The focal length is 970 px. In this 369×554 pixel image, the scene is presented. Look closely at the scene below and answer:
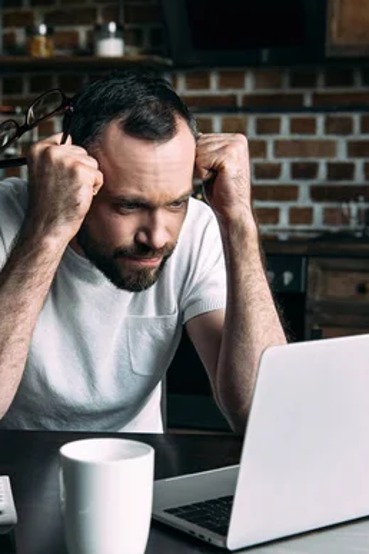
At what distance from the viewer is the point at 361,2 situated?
9.99 feet

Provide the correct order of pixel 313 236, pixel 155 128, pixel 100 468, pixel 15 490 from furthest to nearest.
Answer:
pixel 313 236
pixel 155 128
pixel 15 490
pixel 100 468

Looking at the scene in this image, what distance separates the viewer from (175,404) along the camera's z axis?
314 centimetres

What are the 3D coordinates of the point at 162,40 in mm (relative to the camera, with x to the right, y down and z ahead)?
(-80, -844, 3511)

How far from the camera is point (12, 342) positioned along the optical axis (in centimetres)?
129

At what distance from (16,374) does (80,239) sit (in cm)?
32

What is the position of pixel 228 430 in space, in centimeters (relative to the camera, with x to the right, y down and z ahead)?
(14, 49, 311)

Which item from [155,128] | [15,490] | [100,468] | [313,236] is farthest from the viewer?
[313,236]

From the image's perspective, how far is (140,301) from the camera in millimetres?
1617

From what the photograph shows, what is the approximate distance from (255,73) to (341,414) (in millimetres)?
2677

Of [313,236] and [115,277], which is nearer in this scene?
[115,277]

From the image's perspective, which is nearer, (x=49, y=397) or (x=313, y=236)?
(x=49, y=397)

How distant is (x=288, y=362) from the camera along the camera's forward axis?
2.74 feet

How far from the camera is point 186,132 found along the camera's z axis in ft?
4.84

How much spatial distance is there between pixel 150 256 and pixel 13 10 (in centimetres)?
246

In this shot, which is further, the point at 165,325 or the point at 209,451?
the point at 165,325

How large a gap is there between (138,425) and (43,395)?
164 mm

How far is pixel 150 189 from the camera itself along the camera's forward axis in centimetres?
143

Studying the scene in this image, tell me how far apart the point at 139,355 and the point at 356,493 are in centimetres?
70

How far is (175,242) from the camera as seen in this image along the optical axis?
1488mm

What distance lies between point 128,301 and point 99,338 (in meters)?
0.08

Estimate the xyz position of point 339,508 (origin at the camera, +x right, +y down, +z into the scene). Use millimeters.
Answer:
(152, 227, 943)

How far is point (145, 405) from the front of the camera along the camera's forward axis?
1582mm
